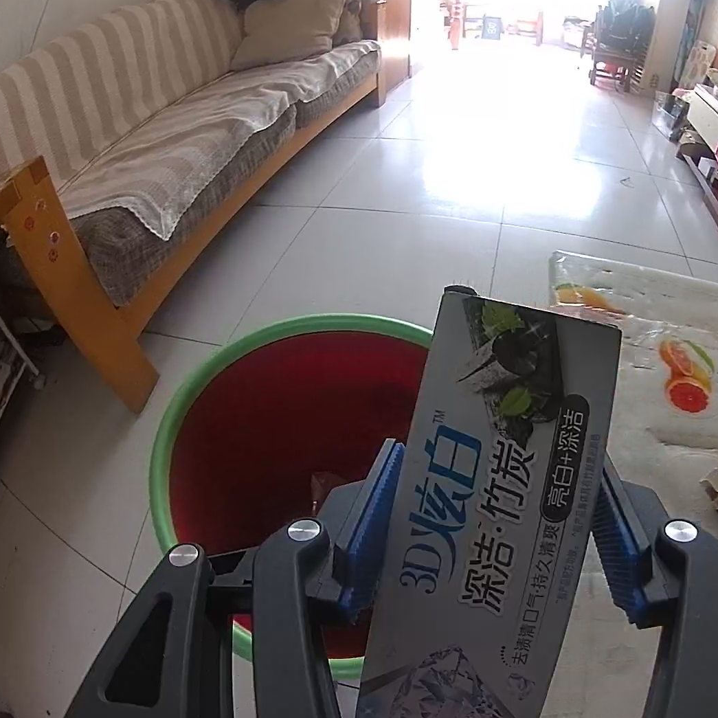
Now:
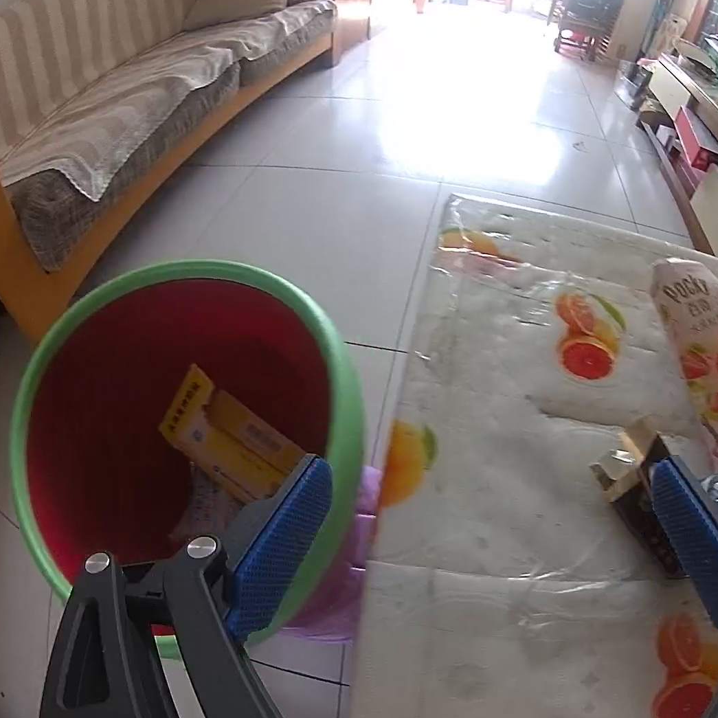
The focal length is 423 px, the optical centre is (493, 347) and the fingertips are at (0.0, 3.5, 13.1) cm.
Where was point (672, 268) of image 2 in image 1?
out of view
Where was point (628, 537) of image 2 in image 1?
out of view
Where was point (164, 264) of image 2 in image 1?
[298, 318]
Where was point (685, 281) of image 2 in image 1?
out of view
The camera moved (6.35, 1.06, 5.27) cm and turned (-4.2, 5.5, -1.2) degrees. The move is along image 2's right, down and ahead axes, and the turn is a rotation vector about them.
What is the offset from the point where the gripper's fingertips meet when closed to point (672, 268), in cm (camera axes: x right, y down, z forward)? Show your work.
Same point in image 1: out of view, so can't triangulate
Estimated depth ≈ 26.9 cm
Right of the camera ≈ 12.3 cm
Down from the camera ≈ -5.4 cm
Offset = (right, down, depth) − fingertips = (12.3, -5.4, 26.9) − (0.0, 3.5, 13.1) = (12.3, -8.9, 13.8) cm
Between the fingers? no
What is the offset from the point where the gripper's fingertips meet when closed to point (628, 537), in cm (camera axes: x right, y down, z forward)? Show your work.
Same point in image 1: out of view, so can't triangulate
Estimated depth ≈ 21.1 cm
Right of the camera ≈ 7.6 cm
Down from the camera ≈ 10.6 cm
Offset = (right, down, depth) − fingertips = (7.6, 10.6, 21.1) − (0.0, 3.5, 13.1) = (7.6, 7.1, 8.0) cm
Between the fingers? no
